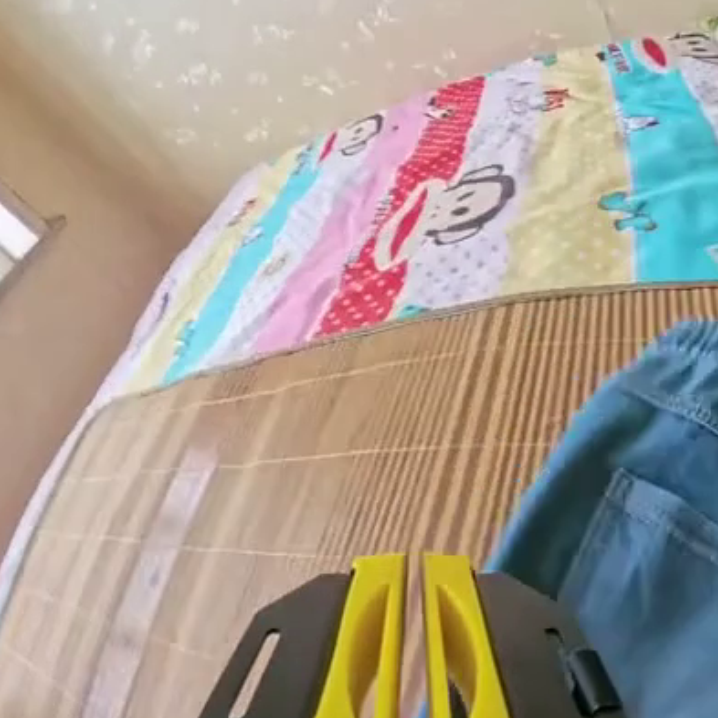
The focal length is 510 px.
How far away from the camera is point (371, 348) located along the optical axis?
498mm

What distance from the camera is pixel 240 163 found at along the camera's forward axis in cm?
147.4

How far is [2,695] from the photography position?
494 mm

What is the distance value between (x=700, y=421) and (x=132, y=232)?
171.4 cm

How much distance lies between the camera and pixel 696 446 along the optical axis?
9.34 inches

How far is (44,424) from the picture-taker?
1296 millimetres

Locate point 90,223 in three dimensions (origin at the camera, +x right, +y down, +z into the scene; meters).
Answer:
(-0.812, -0.473, 1.544)

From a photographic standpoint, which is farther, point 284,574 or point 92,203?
point 92,203

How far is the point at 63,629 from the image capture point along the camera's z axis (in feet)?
1.623

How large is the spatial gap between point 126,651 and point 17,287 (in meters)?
1.309

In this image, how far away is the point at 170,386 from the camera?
73.3cm

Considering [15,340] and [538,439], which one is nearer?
[538,439]

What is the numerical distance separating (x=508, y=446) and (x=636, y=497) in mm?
104

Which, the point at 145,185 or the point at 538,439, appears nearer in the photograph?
the point at 538,439

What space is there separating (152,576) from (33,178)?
151.1 centimetres

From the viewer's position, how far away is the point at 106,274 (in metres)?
1.540

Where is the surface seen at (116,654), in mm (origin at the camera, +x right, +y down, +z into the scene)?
(-243, 258, 407)

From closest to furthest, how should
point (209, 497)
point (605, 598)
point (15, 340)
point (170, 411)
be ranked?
point (605, 598)
point (209, 497)
point (170, 411)
point (15, 340)

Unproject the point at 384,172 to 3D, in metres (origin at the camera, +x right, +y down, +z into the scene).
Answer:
(0.037, -0.314, 0.877)

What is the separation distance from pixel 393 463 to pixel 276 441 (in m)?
0.146

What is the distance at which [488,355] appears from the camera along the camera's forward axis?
1.325ft

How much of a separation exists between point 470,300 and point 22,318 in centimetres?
135.3

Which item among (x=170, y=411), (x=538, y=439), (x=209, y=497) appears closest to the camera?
(x=538, y=439)
